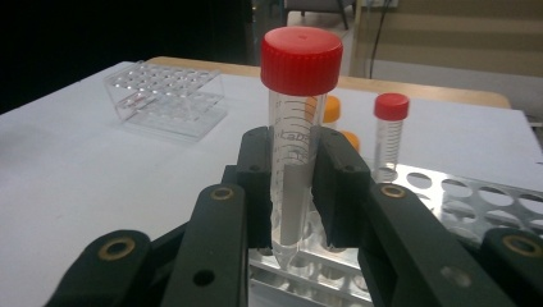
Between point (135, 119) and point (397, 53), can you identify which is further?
point (397, 53)

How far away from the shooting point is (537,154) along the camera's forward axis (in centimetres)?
32.5

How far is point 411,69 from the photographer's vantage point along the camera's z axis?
1.475 meters

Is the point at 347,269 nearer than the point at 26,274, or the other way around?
the point at 347,269

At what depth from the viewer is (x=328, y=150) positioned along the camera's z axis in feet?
0.285

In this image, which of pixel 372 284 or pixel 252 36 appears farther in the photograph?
pixel 252 36

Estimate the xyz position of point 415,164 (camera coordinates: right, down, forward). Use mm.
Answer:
(169, 13, 325)

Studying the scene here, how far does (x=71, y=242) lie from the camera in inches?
10.53

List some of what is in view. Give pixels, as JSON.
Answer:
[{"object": "clear rack", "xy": [165, 96]}]

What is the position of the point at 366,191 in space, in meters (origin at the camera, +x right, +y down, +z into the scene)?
(0.026, 0.011, 0.077)

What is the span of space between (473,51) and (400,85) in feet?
3.656

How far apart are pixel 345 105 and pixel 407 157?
0.476ft

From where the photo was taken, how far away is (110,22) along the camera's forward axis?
110.8 cm

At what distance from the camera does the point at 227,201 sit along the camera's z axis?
0.069 metres

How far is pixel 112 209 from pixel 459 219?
0.316 meters

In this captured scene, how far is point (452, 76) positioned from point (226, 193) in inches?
93.43

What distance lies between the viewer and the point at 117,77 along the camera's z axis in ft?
1.359

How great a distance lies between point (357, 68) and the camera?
5.296ft
